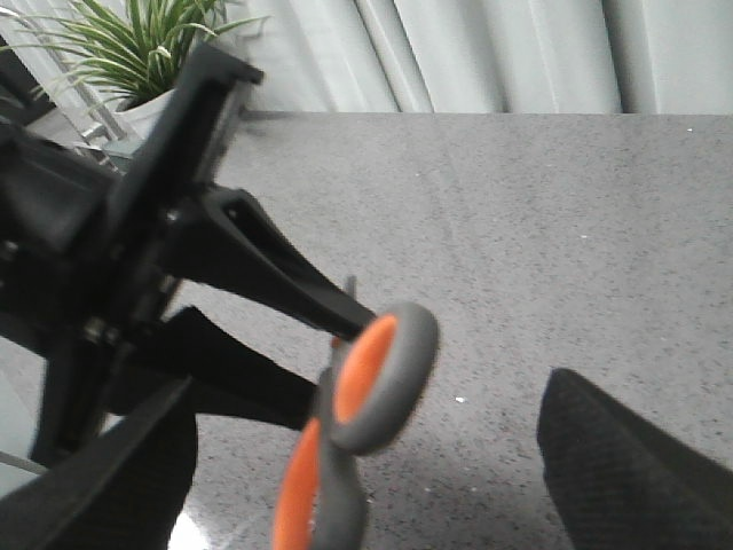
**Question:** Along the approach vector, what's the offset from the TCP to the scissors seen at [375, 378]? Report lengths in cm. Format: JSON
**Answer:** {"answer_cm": 1.9}

